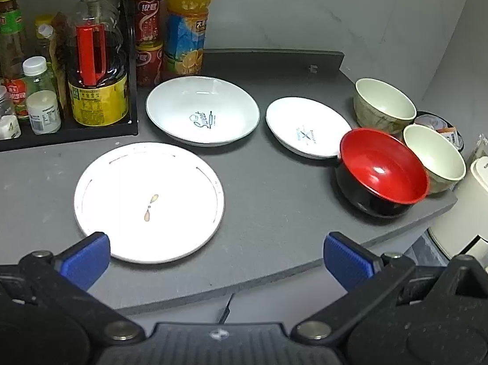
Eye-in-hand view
- The white bowl seen at (445, 167) or the white plate seen at (156, 199), farther from camera?
= white bowl
- I need the width of the white plate seen at (156, 199). Use cm. Number only.
= 19.5
- Estimate the distance between the camera and the red bowl seen at (377, 159). Use cm. Number only.
= 52.7
